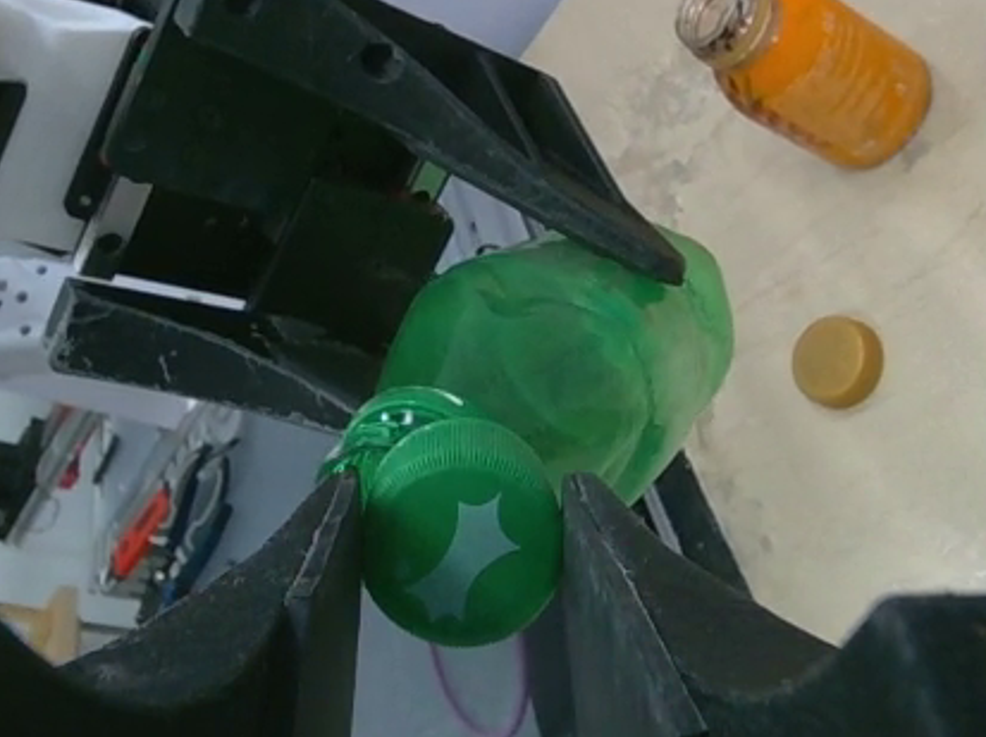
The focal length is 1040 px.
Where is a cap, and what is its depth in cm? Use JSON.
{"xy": [459, 497], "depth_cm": 13.2}
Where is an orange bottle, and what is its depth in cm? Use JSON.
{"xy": [817, 72], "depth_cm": 42.8}
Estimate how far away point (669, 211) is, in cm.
59.1
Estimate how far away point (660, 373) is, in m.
0.216
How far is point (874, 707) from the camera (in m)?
0.038
